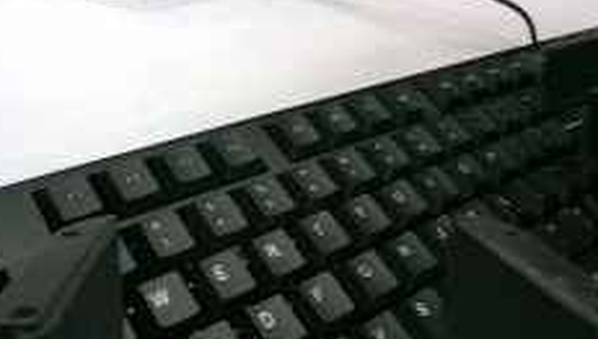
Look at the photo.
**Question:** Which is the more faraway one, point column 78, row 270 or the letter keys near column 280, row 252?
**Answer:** letter keys near column 280, row 252

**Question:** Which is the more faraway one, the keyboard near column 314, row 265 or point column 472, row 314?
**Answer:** keyboard near column 314, row 265

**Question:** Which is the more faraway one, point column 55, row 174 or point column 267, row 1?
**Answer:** point column 267, row 1

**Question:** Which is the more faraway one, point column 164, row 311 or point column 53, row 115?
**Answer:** point column 53, row 115

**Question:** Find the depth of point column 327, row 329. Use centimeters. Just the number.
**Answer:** 15.9

